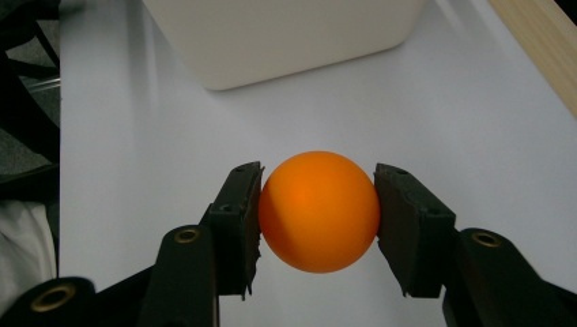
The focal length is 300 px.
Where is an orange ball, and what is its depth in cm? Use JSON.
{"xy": [319, 211], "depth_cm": 8.2}
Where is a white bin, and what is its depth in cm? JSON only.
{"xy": [245, 42], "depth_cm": 25.3}
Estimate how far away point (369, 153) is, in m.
0.286
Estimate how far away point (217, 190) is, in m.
0.282
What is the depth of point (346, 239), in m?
0.082
